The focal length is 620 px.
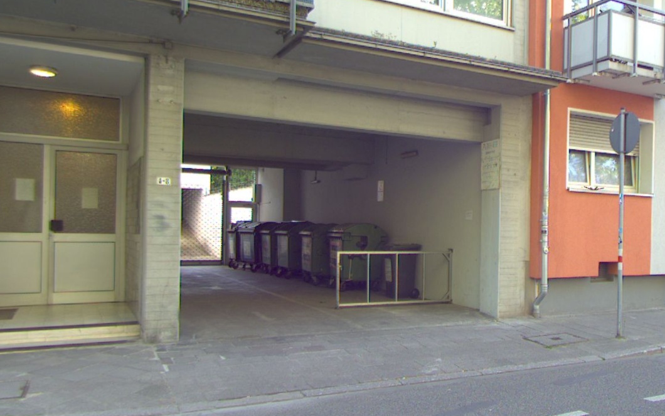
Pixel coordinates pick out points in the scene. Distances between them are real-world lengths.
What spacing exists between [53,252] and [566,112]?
27.9 feet

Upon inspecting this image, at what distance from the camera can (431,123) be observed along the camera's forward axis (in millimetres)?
9971

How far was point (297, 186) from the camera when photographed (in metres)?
19.7

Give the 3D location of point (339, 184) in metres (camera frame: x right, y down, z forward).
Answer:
(0.21, -0.60, 16.48)

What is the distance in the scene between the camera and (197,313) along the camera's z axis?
376 inches

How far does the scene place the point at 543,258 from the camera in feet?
32.5

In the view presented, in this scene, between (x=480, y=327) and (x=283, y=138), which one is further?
(x=283, y=138)

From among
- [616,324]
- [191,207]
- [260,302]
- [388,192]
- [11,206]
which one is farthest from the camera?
[191,207]

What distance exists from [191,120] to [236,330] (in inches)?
239

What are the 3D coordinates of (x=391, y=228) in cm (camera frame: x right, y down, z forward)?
(132, 42, 1366)

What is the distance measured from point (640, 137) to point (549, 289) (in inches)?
137

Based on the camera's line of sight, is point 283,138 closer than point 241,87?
No

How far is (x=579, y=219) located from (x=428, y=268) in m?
3.17

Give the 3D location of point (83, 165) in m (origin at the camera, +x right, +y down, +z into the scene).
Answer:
(-3.66, -0.60, 9.98)

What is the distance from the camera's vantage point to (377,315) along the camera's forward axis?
929 centimetres

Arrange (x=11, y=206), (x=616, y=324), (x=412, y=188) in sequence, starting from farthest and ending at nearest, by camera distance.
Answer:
(x=412, y=188), (x=11, y=206), (x=616, y=324)

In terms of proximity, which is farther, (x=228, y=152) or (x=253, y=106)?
(x=228, y=152)

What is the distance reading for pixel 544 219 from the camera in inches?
390

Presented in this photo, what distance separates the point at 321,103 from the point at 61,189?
404 centimetres

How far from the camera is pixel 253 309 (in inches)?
391

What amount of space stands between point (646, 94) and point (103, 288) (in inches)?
387

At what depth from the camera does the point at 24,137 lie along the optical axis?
9.68m

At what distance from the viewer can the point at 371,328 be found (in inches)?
341
